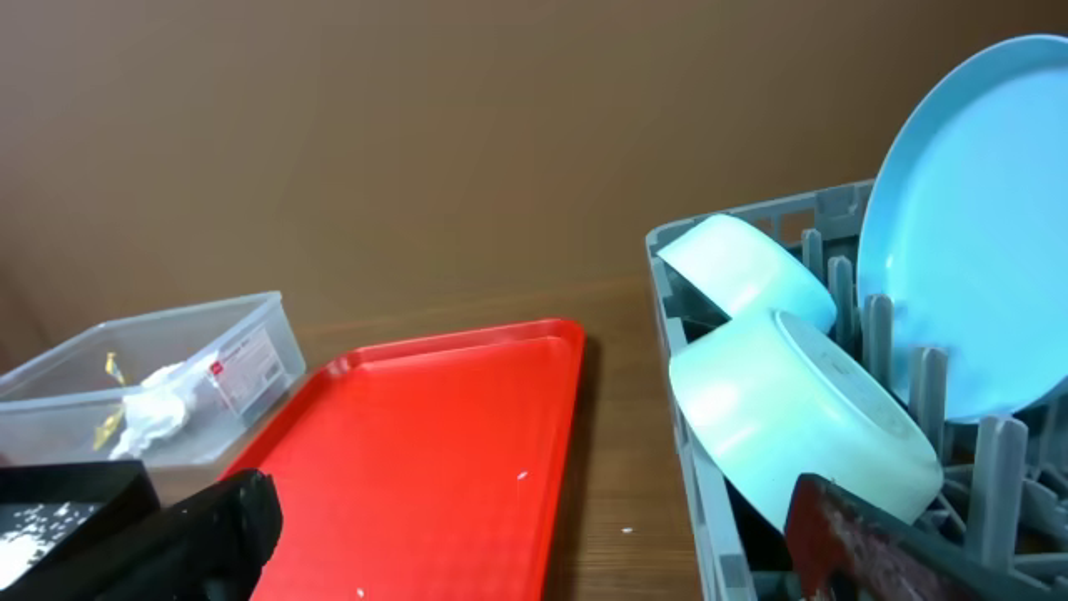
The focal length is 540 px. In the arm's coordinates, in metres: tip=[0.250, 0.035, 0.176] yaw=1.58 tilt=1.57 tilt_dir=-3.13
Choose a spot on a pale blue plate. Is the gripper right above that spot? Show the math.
Pale blue plate: pixel (965, 219)
Spot straight below the gripper: below the picture
Error right in the picture: about 0.239 m
Error up in the picture: about 0.235 m
Picture right, in the arm's axes = (cos(yaw), sin(yaw)) = (cos(1.58), sin(1.58)) = (-0.009, 1.000)
Picture up, in the arm's axes = (-sin(yaw), cos(yaw)) = (-1.000, -0.009)
Move = error right * picture right + error up * picture up = 0.239 * (-0.009, 1.000) + 0.235 * (-1.000, -0.009) = (-0.237, 0.237) m
New position = tip + move = (0.250, 0.035) + (-0.237, 0.237) = (0.013, 0.272) m
Distance to move = sqrt((-0.237)^2 + 0.237^2) = 0.335 m
Lined up (within 0.02 m)? 0.335 >= 0.02, so no
